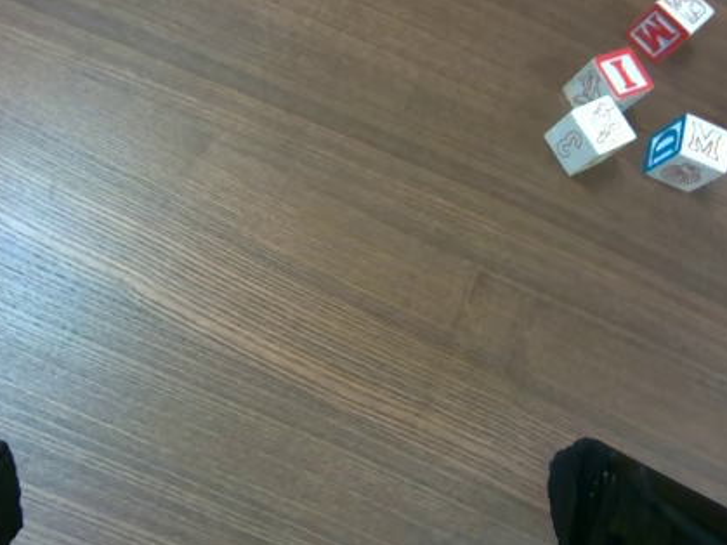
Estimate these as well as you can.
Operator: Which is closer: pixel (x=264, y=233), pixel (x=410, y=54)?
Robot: Pixel (x=264, y=233)
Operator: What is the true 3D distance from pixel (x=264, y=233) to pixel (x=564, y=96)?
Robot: 0.216 metres
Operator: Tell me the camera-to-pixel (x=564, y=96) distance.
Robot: 0.372 metres
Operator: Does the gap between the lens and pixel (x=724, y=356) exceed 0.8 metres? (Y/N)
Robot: N
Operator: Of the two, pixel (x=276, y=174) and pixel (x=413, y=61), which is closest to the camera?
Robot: Pixel (x=276, y=174)
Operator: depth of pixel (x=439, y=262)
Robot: 0.313 metres
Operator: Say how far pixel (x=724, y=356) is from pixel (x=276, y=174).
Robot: 0.274 metres
